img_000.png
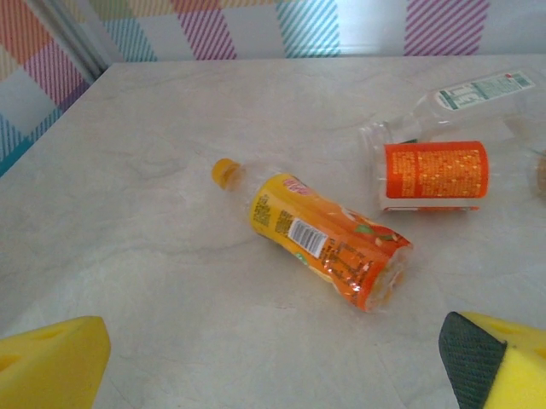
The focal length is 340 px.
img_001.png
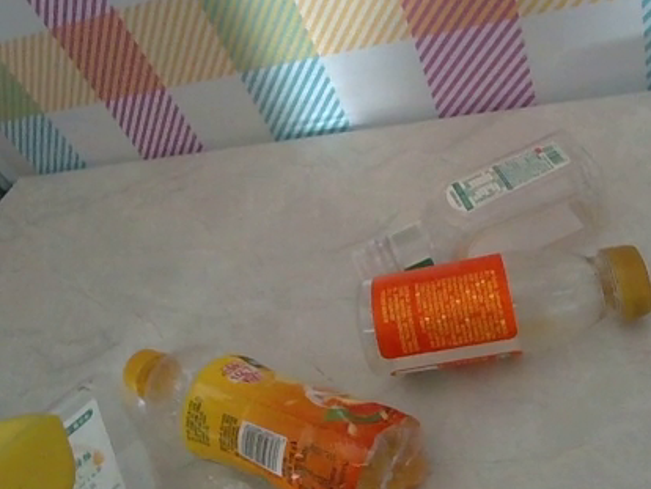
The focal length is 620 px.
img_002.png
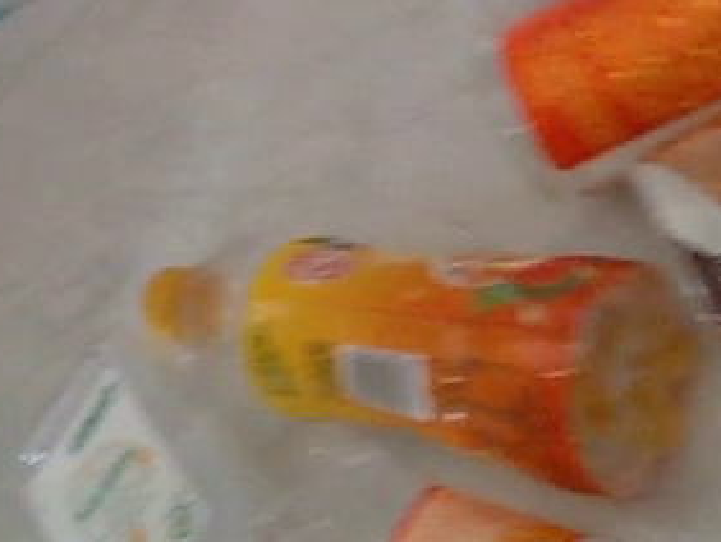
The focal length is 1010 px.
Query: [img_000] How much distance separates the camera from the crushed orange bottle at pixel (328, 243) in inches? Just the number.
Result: 9.7
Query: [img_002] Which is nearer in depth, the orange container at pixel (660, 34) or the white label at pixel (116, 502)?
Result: orange container
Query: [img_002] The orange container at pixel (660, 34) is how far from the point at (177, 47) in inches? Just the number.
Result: 12.8
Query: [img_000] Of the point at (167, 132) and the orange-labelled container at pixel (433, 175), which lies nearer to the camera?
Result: orange-labelled container at pixel (433, 175)
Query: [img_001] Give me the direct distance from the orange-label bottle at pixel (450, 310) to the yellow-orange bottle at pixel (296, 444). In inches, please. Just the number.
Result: 4.1
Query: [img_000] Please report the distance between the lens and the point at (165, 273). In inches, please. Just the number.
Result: 13.3
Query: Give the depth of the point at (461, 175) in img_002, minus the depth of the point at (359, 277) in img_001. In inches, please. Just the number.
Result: -3.0
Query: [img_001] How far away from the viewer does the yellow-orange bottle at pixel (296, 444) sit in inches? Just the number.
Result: 12.2
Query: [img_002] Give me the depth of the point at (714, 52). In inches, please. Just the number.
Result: 10.5
